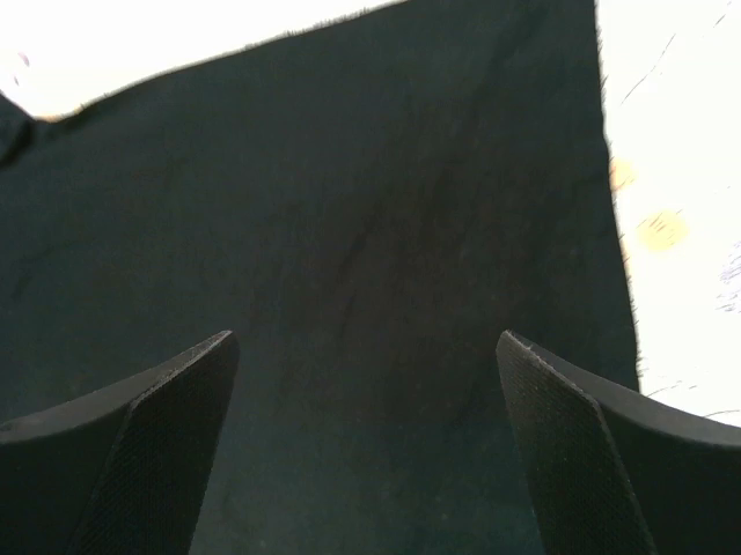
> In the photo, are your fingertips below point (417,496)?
no
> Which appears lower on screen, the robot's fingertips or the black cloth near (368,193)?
the robot's fingertips
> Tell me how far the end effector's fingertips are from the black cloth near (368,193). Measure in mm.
158 mm
